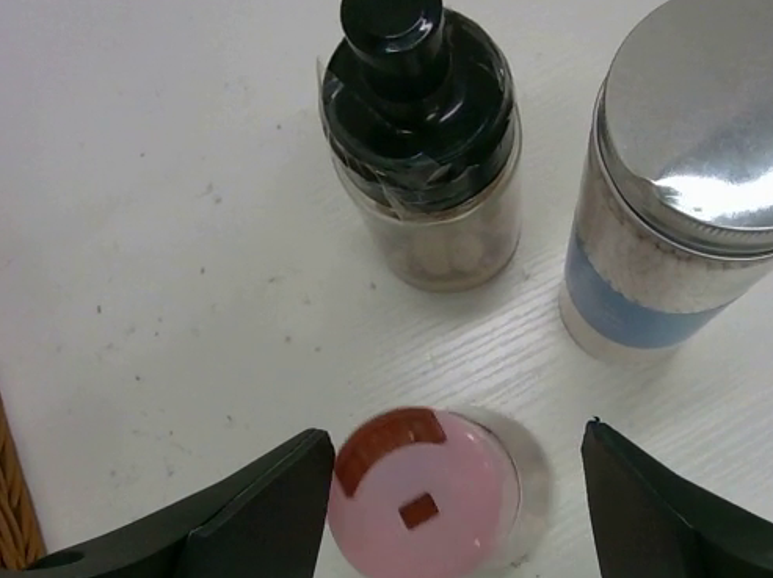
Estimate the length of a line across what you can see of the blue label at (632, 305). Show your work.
Actual size ≈ 4.8 cm
Endpoints: (565, 273), (690, 334)
Size in the image = √((690 - 565)² + (334 - 273)²) = 139 px
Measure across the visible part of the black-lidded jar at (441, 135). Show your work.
Actual size ≈ 5.8 cm
Endpoints: (326, 135), (519, 135)
Size in the image = 519 - 326 = 193 px
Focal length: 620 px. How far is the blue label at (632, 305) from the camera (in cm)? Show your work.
Distance = focal length · actual size / size in the image = 620 · 4.8 / 139 = 21.4 cm
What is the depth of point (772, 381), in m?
0.261
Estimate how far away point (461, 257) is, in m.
0.237
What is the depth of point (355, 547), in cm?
15.4
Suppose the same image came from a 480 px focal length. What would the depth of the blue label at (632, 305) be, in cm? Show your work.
Distance = focal length · actual size / size in the image = 480 · 4.8 / 139 = 16.6 cm
